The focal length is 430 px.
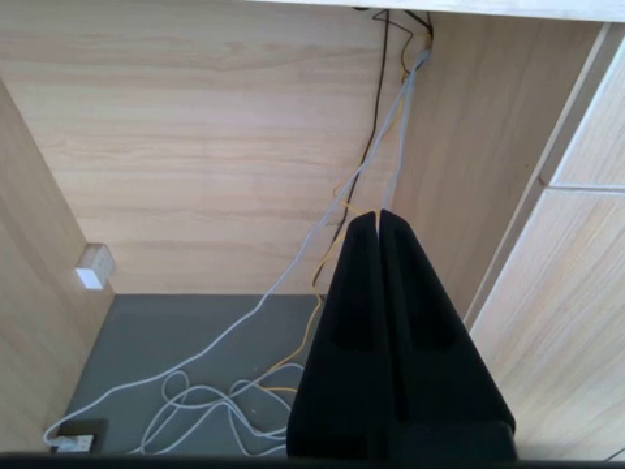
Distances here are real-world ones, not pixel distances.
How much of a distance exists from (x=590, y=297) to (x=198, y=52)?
664mm

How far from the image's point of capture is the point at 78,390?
101.3cm

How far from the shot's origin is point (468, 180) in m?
0.485

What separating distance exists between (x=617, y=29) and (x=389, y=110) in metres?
0.477

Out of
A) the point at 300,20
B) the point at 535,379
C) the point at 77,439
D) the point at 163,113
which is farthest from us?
the point at 77,439

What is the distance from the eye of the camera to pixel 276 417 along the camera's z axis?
3.140 ft

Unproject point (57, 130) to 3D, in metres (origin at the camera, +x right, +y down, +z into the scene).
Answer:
(-0.465, -0.189, 0.843)

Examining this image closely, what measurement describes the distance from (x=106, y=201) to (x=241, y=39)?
471 mm

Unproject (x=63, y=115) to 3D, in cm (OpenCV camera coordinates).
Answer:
(-44.3, -21.2, 82.1)

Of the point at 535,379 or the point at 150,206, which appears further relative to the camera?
the point at 150,206

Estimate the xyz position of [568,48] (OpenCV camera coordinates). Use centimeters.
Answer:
(18.1, -13.1, 29.8)

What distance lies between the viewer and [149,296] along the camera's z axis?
3.809 feet

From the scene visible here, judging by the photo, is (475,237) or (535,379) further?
(535,379)

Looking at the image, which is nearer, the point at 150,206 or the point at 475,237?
the point at 475,237

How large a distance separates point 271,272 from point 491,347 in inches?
27.00

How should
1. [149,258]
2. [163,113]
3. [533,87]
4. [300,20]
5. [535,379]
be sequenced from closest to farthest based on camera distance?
[533,87] → [535,379] → [300,20] → [163,113] → [149,258]

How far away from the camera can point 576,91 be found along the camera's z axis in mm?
290

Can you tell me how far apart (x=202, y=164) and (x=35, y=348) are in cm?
47.7

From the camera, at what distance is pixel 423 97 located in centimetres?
67.1

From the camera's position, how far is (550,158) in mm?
323

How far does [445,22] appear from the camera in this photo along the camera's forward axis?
58.9 centimetres

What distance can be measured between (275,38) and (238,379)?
725 mm

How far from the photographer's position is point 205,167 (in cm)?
88.7
